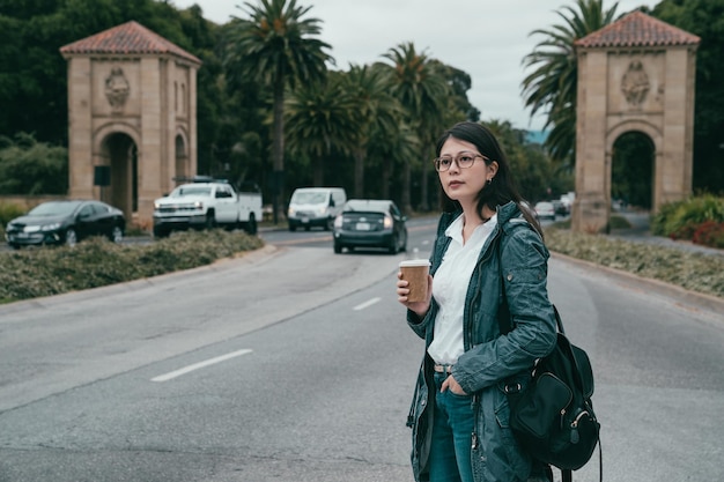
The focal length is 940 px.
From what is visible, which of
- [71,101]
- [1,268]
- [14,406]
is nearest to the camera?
[14,406]

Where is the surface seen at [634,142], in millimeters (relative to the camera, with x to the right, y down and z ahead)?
(17173, -6198, 58969)

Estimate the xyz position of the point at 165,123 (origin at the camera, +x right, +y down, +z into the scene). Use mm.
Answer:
(-9491, -5712, 45281)

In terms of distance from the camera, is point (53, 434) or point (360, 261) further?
point (360, 261)

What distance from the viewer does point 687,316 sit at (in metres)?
14.4

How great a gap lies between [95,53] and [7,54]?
46.6ft

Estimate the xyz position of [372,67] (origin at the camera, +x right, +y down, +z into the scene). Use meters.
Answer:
(0.84, -13.29, 71.62)

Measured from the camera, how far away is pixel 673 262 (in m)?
20.9

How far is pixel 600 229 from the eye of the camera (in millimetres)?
42531

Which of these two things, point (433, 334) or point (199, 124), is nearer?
point (433, 334)

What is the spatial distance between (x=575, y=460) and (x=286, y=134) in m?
60.5

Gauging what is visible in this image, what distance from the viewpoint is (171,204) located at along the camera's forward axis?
110 ft

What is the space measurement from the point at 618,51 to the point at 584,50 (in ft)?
4.84

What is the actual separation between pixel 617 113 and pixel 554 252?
46.7ft

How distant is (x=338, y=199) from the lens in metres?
48.6

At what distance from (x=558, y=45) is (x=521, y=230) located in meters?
50.6

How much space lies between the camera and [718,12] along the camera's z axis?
165ft

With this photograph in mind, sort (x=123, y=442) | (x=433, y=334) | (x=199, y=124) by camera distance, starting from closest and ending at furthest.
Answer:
(x=433, y=334), (x=123, y=442), (x=199, y=124)

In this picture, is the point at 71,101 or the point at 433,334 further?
the point at 71,101

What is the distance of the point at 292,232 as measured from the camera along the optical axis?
45.6m

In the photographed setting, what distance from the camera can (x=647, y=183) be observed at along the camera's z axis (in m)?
71.9

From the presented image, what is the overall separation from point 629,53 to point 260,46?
19.4 metres

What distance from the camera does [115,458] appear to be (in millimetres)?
5957
